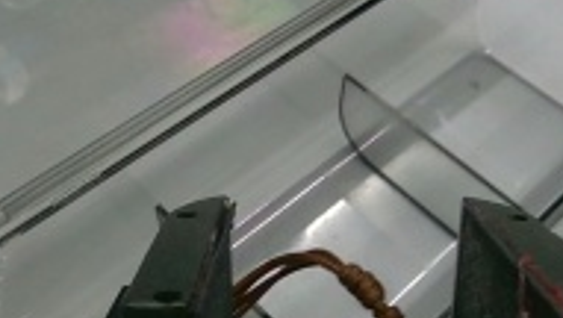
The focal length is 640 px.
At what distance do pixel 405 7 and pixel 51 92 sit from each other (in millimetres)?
104

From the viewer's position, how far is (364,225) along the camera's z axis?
0.165 metres

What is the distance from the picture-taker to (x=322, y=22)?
14.7 centimetres

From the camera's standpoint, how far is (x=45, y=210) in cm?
11.5

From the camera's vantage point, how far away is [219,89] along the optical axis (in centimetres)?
13.4

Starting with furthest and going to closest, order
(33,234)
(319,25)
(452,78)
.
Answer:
(452,78), (319,25), (33,234)

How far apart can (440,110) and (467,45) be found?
0.091 ft

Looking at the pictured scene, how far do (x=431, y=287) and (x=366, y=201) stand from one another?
0.029 m

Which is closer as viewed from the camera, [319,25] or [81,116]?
[319,25]

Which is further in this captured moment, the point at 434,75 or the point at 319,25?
the point at 434,75

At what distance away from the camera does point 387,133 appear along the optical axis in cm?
16.2

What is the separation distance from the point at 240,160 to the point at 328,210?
28mm

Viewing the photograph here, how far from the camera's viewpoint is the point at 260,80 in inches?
5.43

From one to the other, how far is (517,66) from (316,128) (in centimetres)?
7.0

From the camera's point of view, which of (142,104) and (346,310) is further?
(142,104)

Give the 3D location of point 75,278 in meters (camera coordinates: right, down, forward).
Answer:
(-0.044, 0.026, 0.135)

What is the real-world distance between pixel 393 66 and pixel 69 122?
93 mm

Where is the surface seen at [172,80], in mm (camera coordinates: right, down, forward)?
(-33, -23, 194)

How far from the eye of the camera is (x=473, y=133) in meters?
0.184

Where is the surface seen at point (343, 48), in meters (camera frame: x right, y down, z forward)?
(0.015, -0.026, 0.156)

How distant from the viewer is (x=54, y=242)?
0.122 metres

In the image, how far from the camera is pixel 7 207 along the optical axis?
0.114 m

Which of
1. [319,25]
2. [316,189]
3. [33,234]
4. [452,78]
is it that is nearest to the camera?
[33,234]
